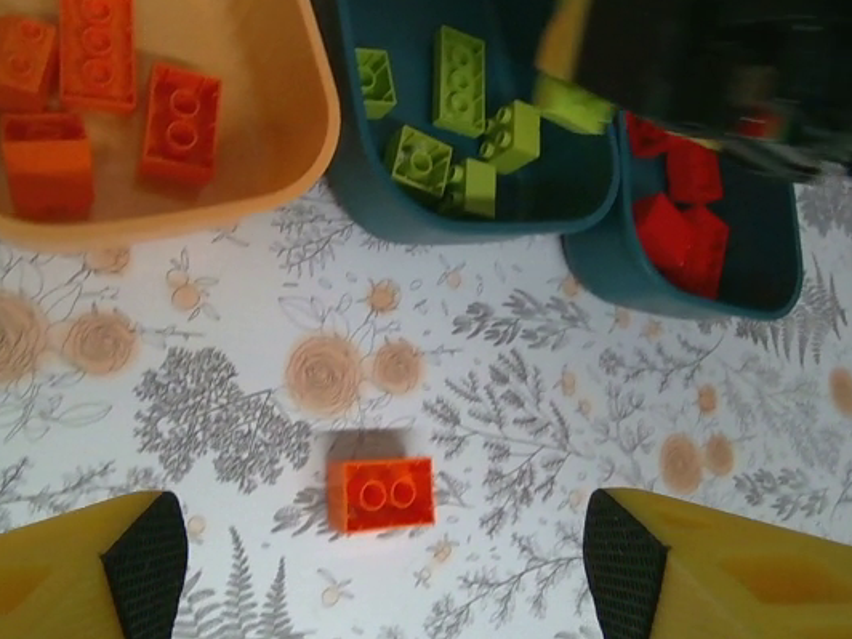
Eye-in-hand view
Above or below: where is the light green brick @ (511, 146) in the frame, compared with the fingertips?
In the frame, the light green brick @ (511, 146) is above the fingertips.

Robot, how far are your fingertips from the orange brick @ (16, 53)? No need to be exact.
25 cm, roughly.

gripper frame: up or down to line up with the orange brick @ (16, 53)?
It's up in the gripper's frame.

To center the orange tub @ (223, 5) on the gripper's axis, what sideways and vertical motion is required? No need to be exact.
Move 8 cm to the left and 6 cm up.

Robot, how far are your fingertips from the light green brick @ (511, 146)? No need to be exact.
30 cm, roughly.

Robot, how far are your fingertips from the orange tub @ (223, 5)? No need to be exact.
30 cm, roughly.

